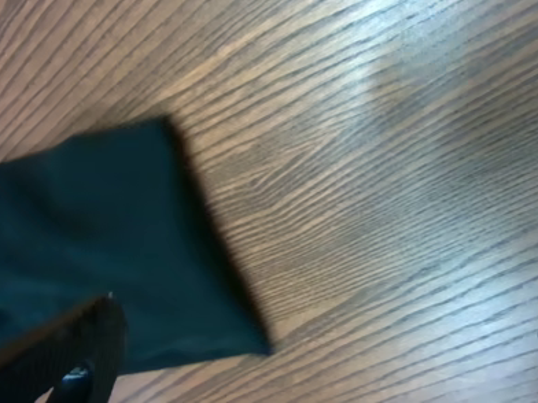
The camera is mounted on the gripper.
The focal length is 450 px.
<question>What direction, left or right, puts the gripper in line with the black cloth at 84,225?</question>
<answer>left</answer>
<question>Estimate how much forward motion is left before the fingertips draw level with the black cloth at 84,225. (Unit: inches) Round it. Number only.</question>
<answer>7</answer>
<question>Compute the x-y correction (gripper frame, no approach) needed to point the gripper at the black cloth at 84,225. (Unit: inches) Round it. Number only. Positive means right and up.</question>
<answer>-7, -4</answer>
